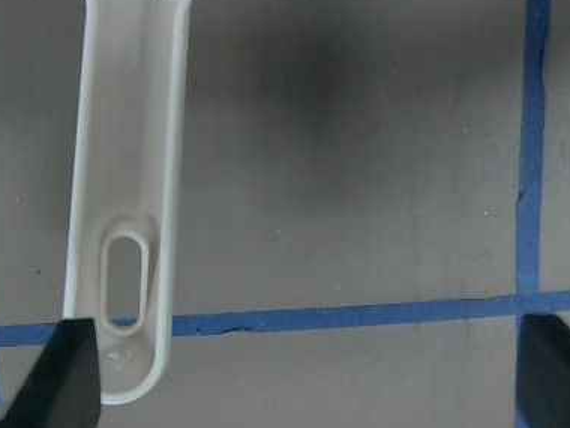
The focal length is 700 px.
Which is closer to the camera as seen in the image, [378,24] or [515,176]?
[378,24]

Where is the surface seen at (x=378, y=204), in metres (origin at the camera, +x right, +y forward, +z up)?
(0.039, 0.298, 0.004)

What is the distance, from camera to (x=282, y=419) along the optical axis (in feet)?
1.068

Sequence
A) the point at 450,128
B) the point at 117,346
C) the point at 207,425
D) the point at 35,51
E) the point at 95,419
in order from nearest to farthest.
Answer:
the point at 95,419 → the point at 117,346 → the point at 35,51 → the point at 450,128 → the point at 207,425

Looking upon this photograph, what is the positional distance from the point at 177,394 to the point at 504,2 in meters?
0.216

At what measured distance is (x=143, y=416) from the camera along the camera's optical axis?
319mm

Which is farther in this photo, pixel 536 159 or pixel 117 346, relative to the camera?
pixel 536 159

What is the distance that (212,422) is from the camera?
12.72 inches

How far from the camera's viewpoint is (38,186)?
0.932 ft

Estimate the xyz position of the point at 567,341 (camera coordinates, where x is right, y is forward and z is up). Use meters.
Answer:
(0.051, 0.131, -0.023)

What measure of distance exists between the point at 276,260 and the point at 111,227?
0.344 feet

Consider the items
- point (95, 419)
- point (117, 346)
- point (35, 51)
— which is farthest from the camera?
point (35, 51)

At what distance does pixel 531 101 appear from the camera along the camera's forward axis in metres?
0.290

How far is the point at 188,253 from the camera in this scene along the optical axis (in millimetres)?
298

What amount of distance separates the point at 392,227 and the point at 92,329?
183mm

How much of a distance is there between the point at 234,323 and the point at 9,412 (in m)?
0.200

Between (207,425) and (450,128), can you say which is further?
(207,425)

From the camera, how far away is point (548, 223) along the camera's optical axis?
1.008 feet

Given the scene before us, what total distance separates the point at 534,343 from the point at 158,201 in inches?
4.54

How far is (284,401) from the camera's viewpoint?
0.323 meters

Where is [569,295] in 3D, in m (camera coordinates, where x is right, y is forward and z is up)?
(0.125, 0.318, -0.035)

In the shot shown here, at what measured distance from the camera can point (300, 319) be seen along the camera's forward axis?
311 millimetres

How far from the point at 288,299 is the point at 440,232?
2.80 inches
